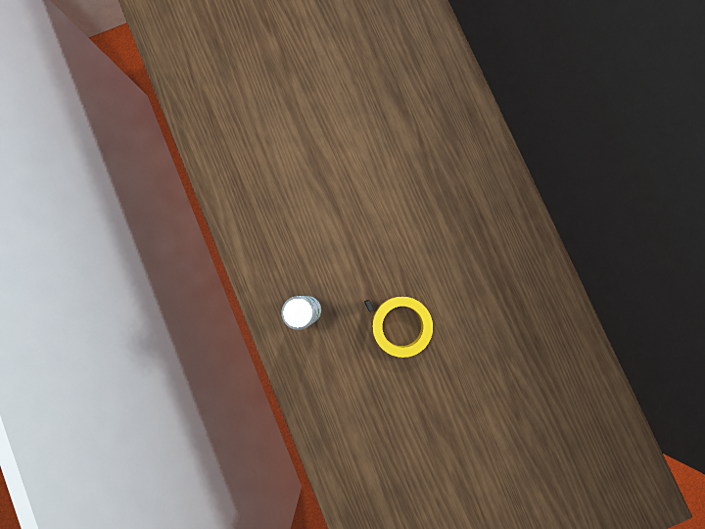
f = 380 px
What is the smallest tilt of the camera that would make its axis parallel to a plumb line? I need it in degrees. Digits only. 5
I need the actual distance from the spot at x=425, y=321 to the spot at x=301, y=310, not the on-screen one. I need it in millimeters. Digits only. 243
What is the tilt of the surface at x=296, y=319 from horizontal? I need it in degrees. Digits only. 0
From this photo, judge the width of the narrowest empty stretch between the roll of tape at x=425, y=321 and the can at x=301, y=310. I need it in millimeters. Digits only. 99
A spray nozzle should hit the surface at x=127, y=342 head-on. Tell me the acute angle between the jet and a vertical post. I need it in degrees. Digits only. 90
